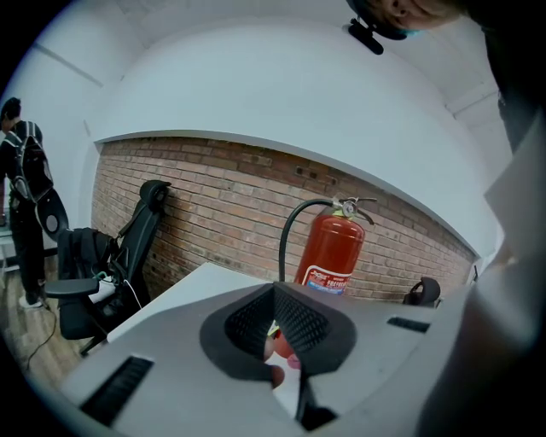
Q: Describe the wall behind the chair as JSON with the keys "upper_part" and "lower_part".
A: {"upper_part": "plain white", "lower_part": "brick"}
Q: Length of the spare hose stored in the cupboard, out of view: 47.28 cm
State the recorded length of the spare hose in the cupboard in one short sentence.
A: The spare hose is 47.28 cm long.
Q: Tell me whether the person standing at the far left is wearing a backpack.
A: Yes, a dark backpack.
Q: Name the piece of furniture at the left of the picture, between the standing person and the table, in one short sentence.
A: It is a black office chair.
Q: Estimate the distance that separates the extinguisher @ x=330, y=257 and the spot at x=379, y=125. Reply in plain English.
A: From the extinguisher @ x=330, y=257 to the spot at x=379, y=125 it is 737 millimetres.
